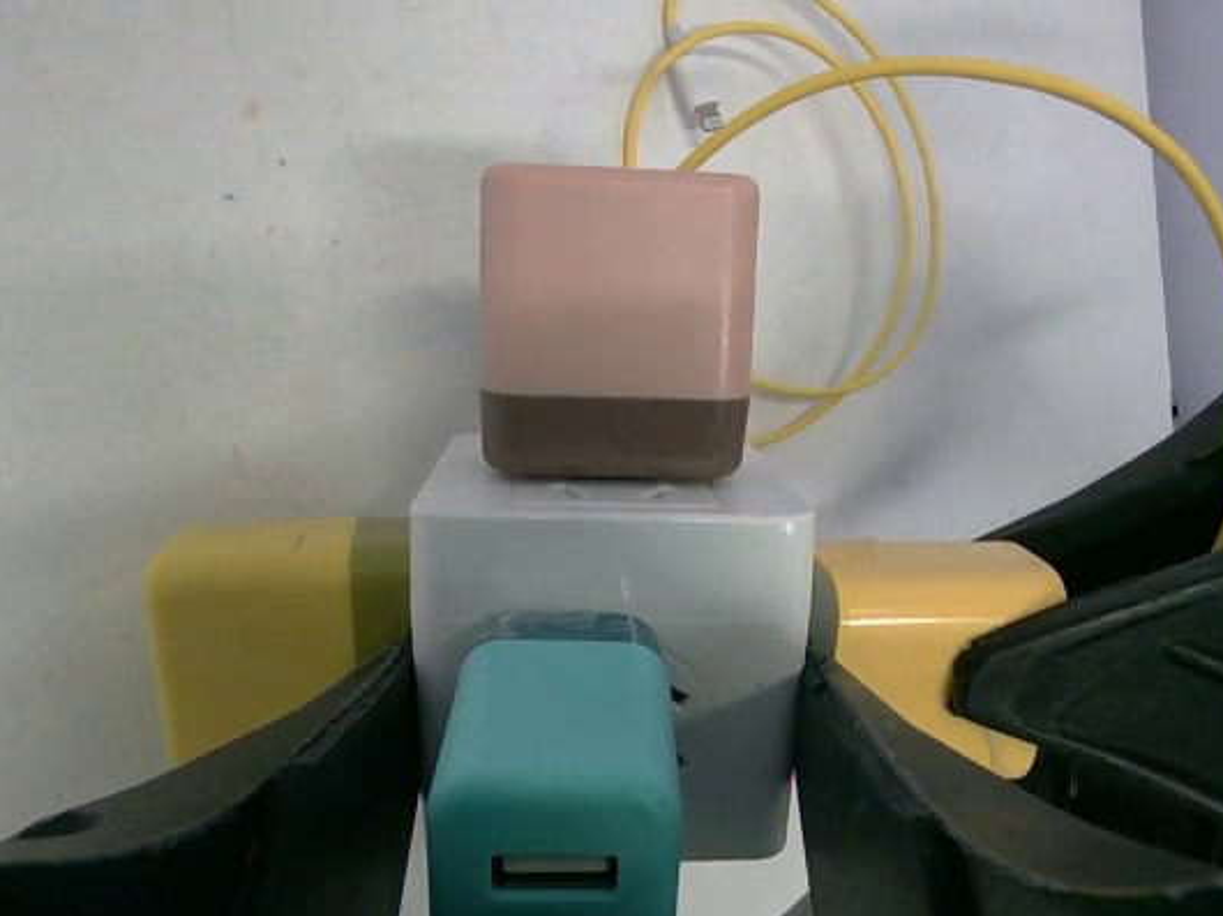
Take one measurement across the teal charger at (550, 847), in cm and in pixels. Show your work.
Actual span ≈ 2.5 cm
Edge pixels: (428, 847), (679, 847)
Span in pixels = 679 - 428 = 251 px
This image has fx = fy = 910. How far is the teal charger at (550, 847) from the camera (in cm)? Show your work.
Depth = focal length · actual span / span in pixels = 910 · 2.5 / 251 = 9.1 cm
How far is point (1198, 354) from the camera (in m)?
0.59
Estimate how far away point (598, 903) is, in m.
0.09
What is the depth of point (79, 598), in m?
0.16
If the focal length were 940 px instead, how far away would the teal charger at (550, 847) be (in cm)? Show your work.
Depth = focal length · actual span / span in pixels = 940 · 2.5 / 251 = 9.4 cm
